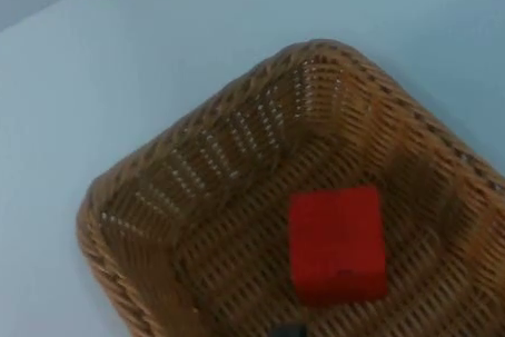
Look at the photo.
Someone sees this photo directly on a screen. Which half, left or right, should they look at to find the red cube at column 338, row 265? right
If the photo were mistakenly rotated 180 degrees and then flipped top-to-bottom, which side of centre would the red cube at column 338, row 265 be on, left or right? left
